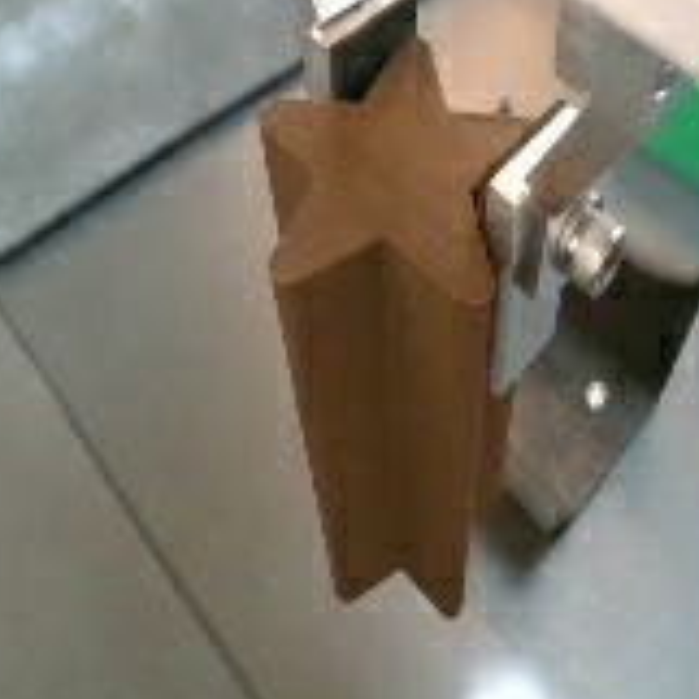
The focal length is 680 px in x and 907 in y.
How far is the spot at pixel column 371, row 410 from the spot at pixel column 475, row 683? In centimeters, please. Number only.
17.5

Estimate depth: the spot at pixel column 206, row 575. In centimeters, please. Number only.
30.2

The spot at pixel column 475, row 683 is it farther from camera than the spot at pixel column 401, row 401?
yes

Farther one, the spot at pixel column 618, row 423 or the spot at pixel column 371, row 410?
spot at pixel column 618, row 423

camera to the spot at pixel column 32, row 570 distance pls
In centimeters, please. Number only.
25.3

For this image, determine the depth of the spot at pixel column 336, row 679. In centimeters, please. Number only.
27.8

Find the real distance, not the image one, between the spot at pixel column 336, row 679 and the spot at pixel column 618, row 423. In centimeters, please. Number only.
16.5

